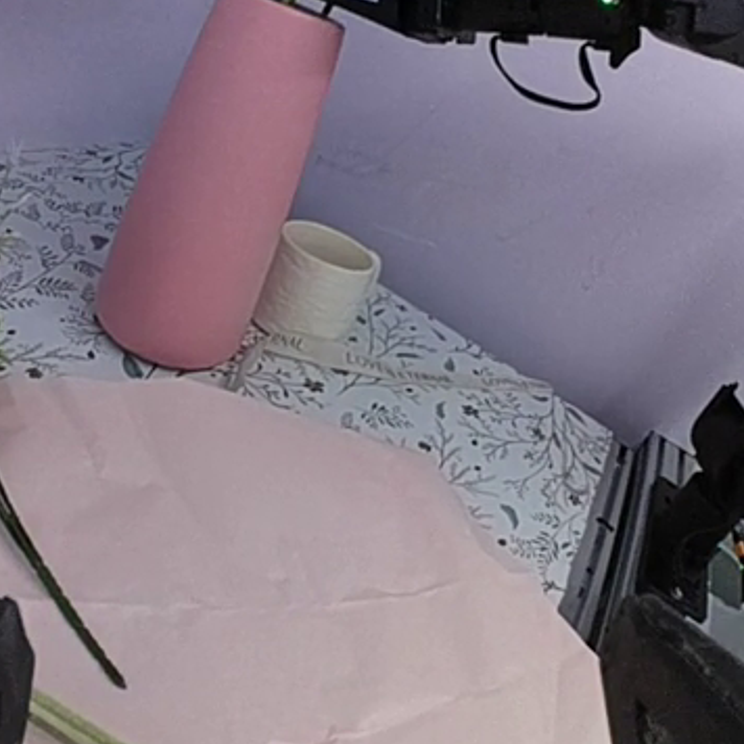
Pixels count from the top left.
For the pink vase at (x=199, y=233), what's the left/right correction for the gripper?
Answer:
7.9 centimetres to the left
How far ahead of the fingertips, along the approach axis, is the pink vase at (x=199, y=233)?
Answer:
about 37.8 centimetres
